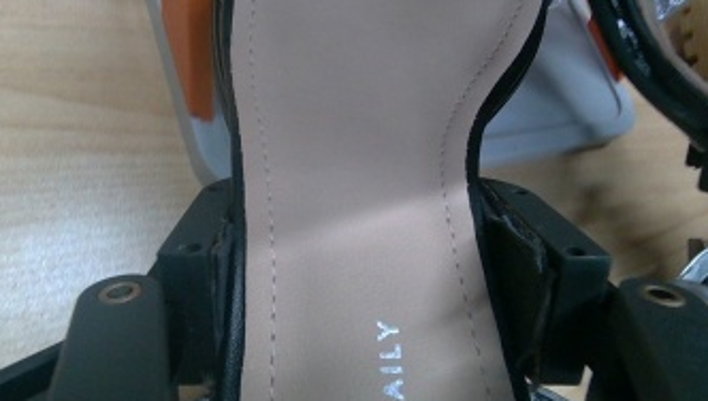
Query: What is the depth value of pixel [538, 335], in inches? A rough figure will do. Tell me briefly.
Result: I'd say 3in.
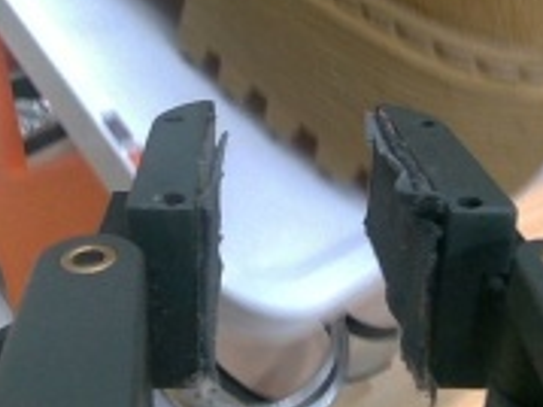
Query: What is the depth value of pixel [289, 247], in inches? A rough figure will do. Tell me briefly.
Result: I'd say 6in.
